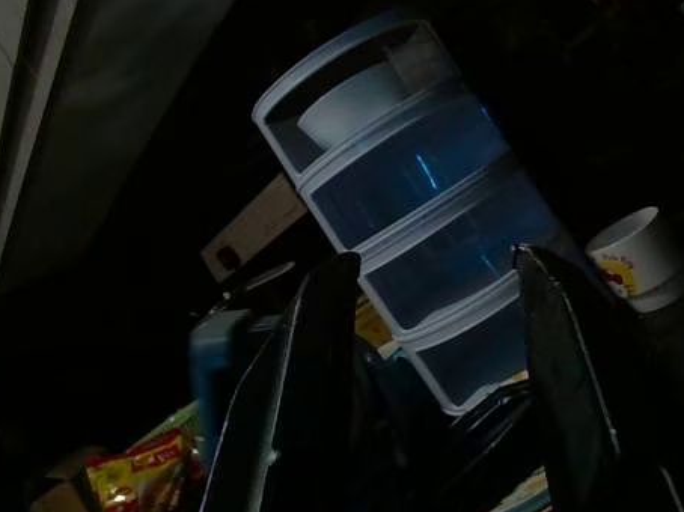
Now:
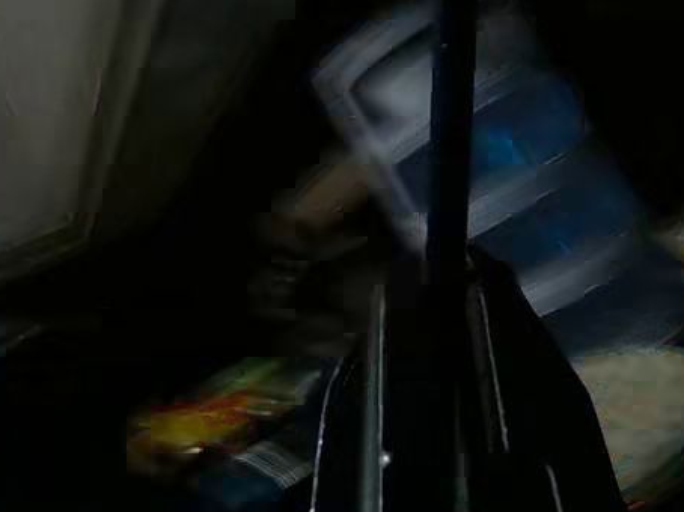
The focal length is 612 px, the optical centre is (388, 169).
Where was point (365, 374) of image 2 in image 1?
on the gripper
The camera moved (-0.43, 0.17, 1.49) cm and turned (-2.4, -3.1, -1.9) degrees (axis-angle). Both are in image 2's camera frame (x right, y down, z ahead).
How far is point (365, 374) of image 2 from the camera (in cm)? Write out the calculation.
In image 1: it moves with the camera, so can't triangulate
Estimated depth ≈ 7.6 cm
